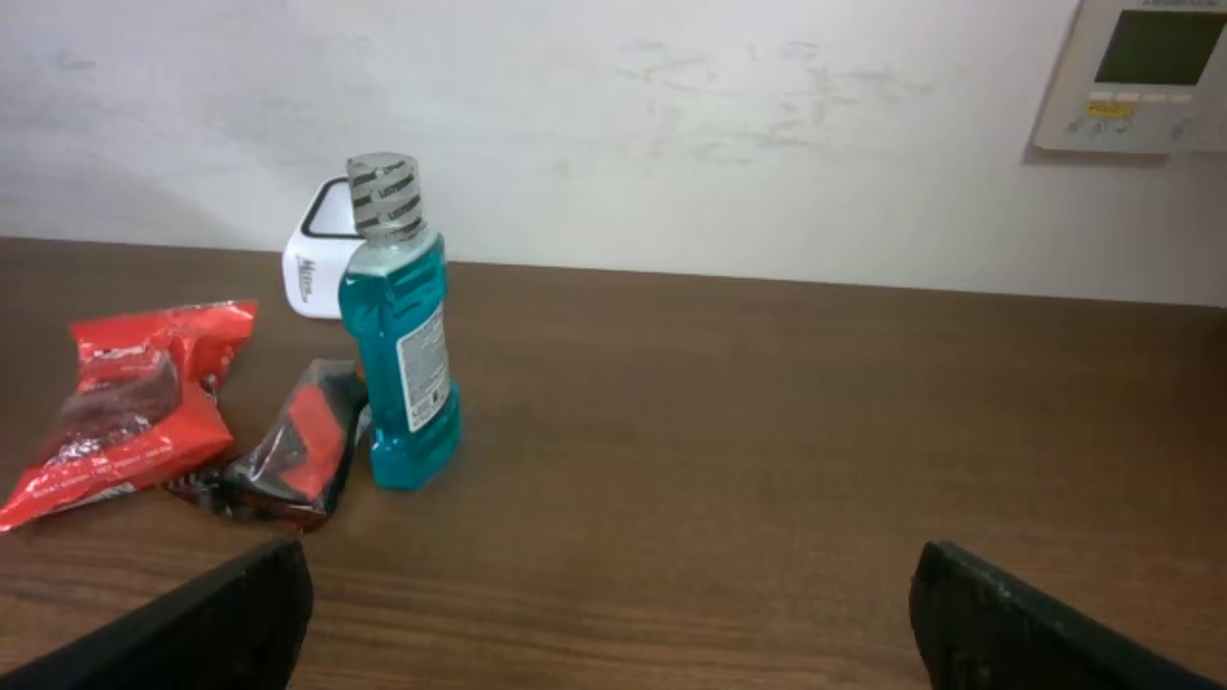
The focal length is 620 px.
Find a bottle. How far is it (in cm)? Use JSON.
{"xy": [393, 284], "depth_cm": 28.7}
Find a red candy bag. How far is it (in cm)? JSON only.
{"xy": [142, 430], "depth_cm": 32.4}
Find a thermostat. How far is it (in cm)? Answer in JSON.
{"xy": [1139, 85], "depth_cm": 51.2}
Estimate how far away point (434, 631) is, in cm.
27.3
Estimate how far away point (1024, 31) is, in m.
0.503
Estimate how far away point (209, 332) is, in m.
0.398
